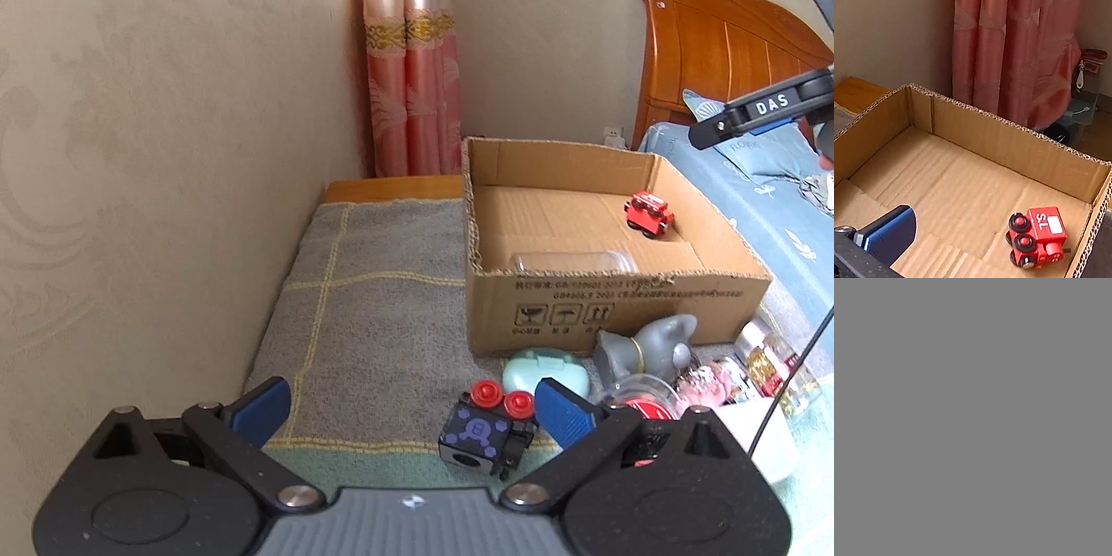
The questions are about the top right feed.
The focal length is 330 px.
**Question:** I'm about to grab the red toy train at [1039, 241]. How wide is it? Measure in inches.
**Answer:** 2.0 in

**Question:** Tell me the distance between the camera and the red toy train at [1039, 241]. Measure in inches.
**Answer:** 10.7 in

